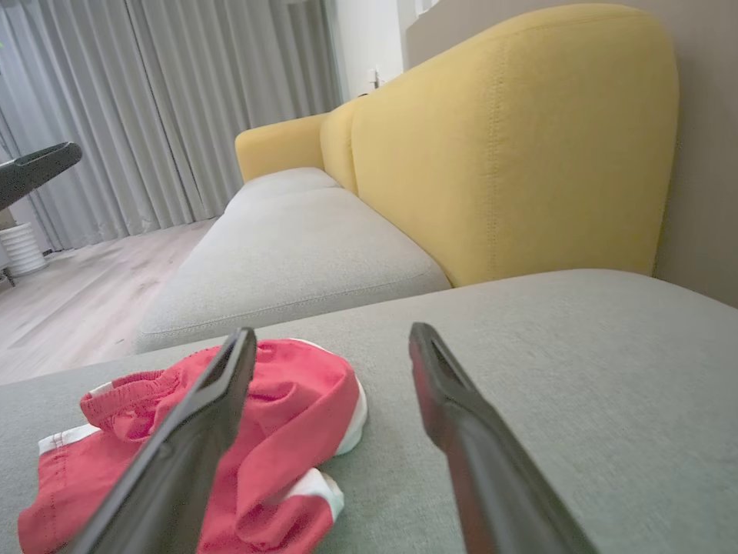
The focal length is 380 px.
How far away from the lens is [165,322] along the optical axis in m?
0.594

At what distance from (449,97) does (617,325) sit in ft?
1.411

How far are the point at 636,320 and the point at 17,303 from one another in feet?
9.266

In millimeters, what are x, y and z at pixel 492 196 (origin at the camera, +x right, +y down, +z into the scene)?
(176, -114, 581)

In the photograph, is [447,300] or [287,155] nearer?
[447,300]

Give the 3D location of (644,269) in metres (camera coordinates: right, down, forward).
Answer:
(0.441, -0.010, 0.655)

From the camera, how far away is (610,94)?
0.544m

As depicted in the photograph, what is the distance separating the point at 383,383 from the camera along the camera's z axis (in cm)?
30.1

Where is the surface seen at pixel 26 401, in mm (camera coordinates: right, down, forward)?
(-365, 131, 353)

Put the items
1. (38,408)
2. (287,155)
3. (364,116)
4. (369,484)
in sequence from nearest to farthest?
(369,484) < (38,408) < (364,116) < (287,155)

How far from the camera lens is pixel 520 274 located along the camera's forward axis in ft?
2.013

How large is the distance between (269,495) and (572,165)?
0.568 metres

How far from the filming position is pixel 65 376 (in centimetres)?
39.9

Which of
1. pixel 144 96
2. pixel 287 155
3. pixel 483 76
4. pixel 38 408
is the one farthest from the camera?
pixel 144 96

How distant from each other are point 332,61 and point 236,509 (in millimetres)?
3799

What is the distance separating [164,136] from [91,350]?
102.41 inches

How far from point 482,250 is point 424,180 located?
215 mm

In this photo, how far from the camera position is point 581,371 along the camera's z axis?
0.299 metres

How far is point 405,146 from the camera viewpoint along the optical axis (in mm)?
855

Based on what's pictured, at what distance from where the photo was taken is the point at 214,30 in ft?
10.255

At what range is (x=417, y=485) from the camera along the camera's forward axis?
0.214 m

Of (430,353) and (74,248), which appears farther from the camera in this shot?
(74,248)
